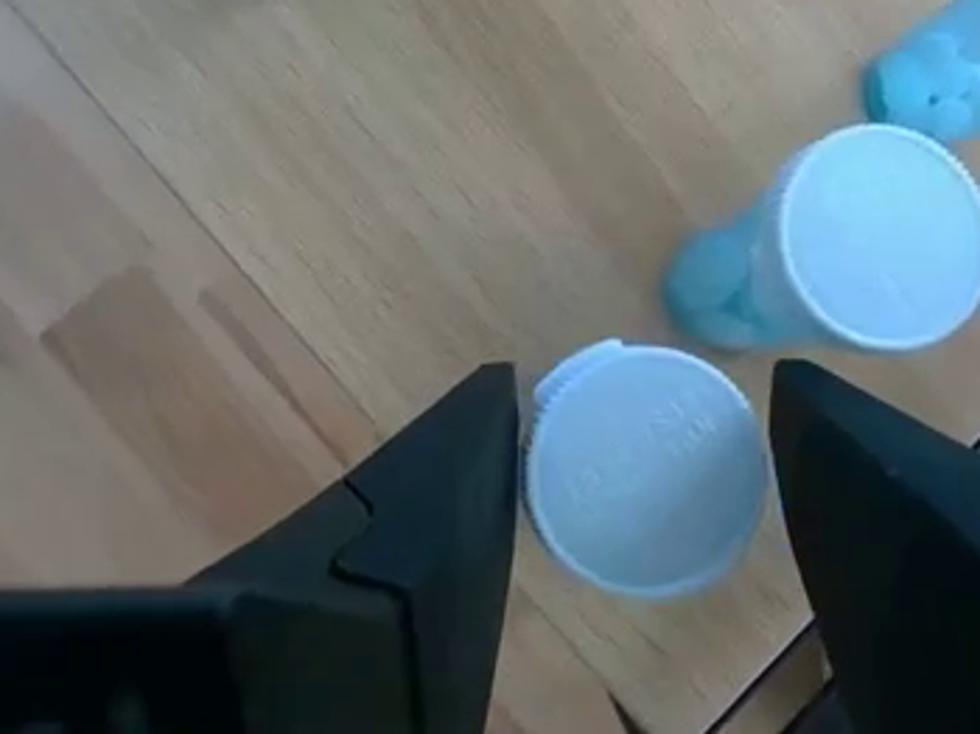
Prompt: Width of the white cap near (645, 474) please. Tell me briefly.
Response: Looks like 2.5 cm.

